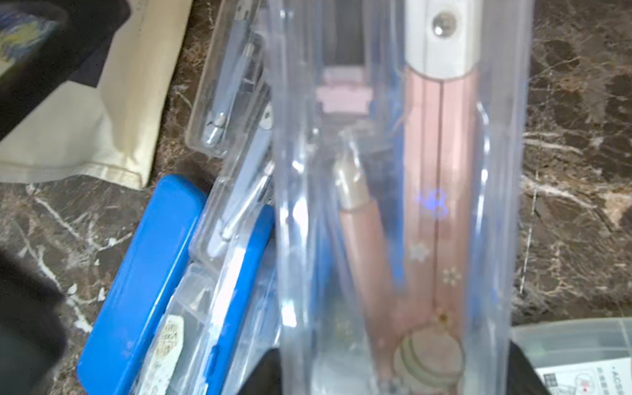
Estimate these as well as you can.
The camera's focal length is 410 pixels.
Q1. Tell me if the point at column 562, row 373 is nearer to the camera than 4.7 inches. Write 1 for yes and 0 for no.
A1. 0

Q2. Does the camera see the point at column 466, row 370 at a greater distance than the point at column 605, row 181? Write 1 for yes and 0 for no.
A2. 0

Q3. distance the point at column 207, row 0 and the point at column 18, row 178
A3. about 6.7 inches

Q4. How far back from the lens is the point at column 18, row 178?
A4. about 11.6 inches

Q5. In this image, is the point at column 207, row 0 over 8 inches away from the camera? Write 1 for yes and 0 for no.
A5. 1

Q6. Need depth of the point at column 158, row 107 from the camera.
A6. about 13.7 inches

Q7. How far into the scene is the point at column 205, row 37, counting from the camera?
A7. about 13.3 inches

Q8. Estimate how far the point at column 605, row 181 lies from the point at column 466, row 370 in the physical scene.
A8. about 6.0 inches

